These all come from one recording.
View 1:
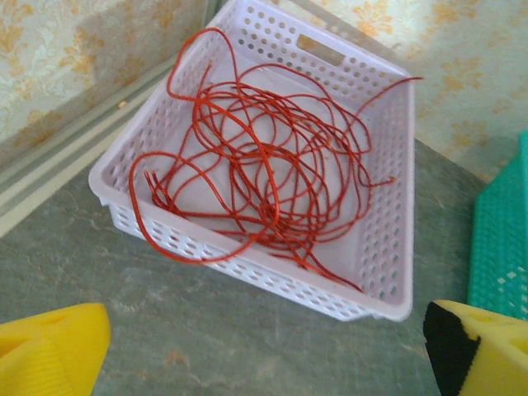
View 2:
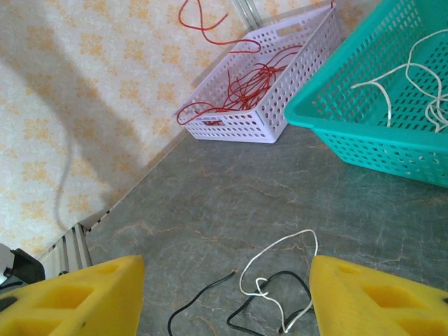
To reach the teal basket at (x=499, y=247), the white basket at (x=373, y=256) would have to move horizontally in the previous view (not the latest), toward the right.
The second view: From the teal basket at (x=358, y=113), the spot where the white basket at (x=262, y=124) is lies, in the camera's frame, 126 millimeters to the left, 5 millimeters down and 64 millimeters forward.
